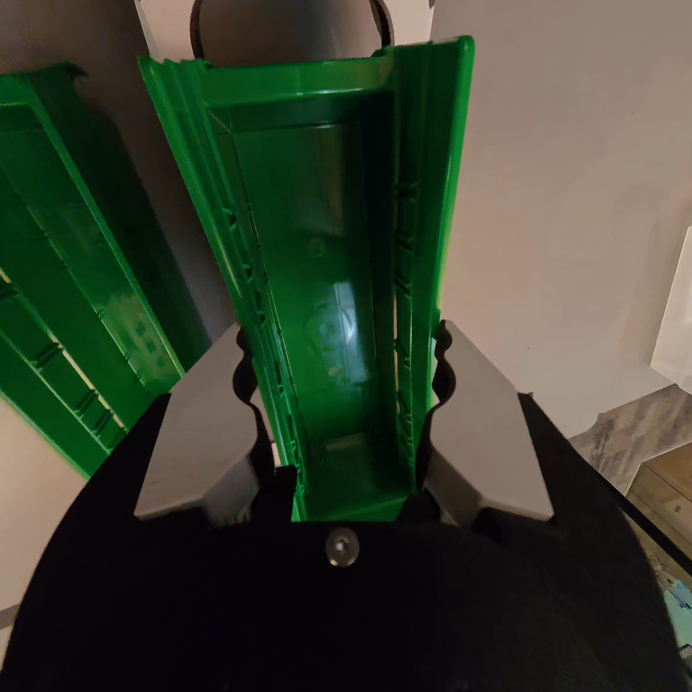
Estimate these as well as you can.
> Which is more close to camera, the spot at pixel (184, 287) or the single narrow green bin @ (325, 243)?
The single narrow green bin @ (325, 243).
